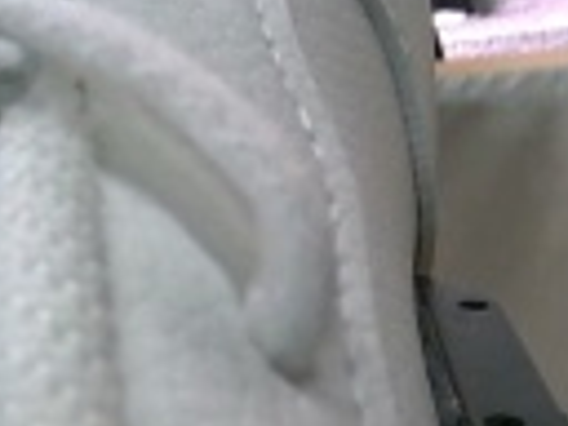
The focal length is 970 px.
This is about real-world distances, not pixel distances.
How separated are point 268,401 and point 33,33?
34mm

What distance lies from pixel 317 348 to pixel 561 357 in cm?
32.0

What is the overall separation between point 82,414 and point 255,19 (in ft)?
0.133

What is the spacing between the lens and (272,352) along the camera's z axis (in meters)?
0.065

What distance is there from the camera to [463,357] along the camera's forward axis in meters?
0.097

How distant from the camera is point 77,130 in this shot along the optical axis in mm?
73

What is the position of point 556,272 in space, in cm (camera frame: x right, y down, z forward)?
(11.5, 2.6, 40.6)

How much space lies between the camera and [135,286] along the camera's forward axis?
0.066 meters

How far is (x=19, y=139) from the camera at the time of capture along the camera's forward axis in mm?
72

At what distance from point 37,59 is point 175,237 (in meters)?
0.020

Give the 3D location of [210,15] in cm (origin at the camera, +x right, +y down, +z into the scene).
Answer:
(-0.6, -1.6, 8.3)

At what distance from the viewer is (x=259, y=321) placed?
2.60 inches

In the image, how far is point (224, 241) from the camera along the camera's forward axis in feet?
0.229

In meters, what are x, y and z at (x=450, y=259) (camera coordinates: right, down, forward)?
(0.077, 0.022, 0.447)

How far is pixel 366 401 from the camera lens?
2.69 inches

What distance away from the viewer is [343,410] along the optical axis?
0.066 metres
